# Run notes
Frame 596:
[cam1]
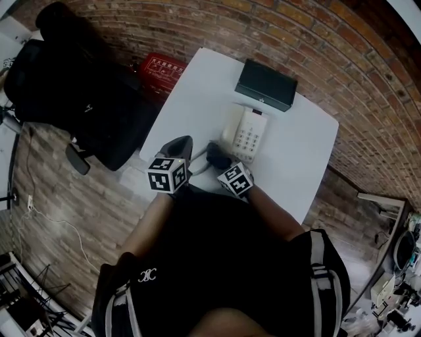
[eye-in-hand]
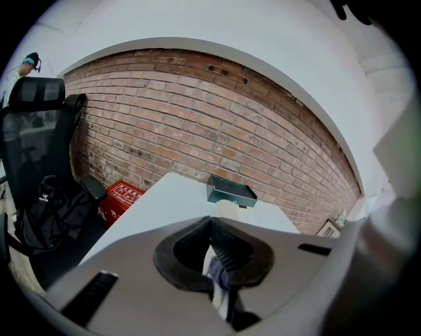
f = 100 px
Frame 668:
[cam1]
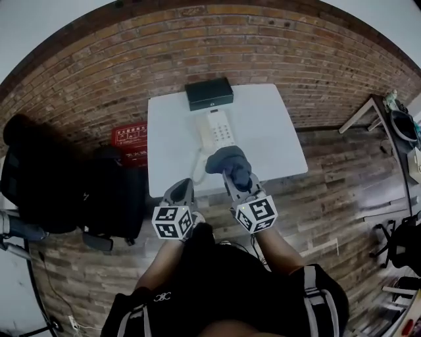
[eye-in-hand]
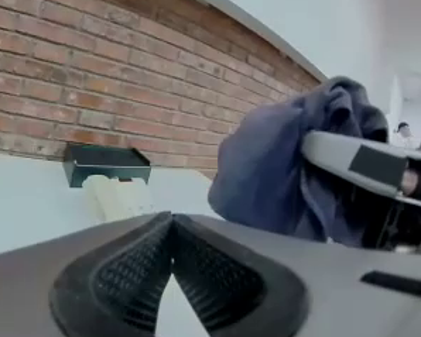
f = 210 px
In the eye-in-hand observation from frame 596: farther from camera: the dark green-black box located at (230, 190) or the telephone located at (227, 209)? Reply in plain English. Farther: the dark green-black box
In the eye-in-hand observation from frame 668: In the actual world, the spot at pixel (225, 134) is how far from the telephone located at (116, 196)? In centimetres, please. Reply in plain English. approx 68.5 cm
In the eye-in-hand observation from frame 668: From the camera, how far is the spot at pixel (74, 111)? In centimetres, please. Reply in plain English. Looks like 55.9 cm.
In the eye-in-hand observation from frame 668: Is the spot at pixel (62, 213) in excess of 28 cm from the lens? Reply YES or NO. YES
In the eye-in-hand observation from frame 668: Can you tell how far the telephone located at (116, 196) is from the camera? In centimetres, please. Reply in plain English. 43.6 cm from the camera.
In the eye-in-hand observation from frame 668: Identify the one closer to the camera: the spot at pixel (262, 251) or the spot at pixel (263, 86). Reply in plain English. The spot at pixel (262, 251).
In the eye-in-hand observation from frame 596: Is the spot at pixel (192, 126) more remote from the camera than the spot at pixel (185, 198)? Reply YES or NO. YES
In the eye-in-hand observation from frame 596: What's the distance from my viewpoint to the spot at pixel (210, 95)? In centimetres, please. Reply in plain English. Roughly 44.6 cm.
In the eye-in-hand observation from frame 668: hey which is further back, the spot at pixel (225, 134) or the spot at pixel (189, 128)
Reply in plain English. That would be the spot at pixel (225, 134).
